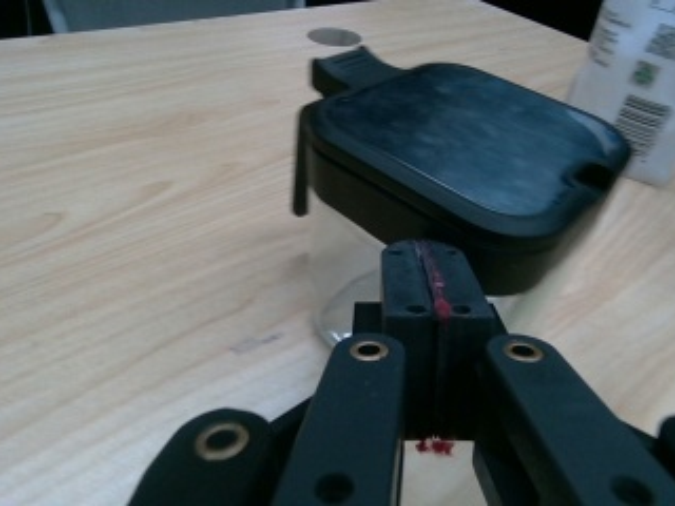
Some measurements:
* **point [222, 142] depth beyond point [460, 433] (inches):** 8
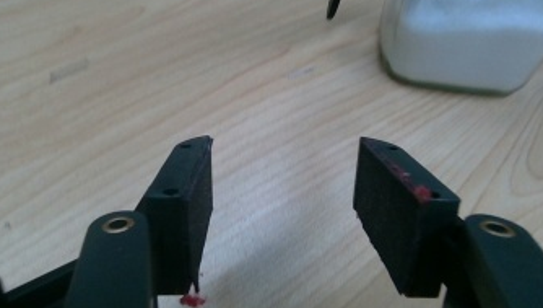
* **point [125, 13] depth beyond point [295, 105] (inches):** 2
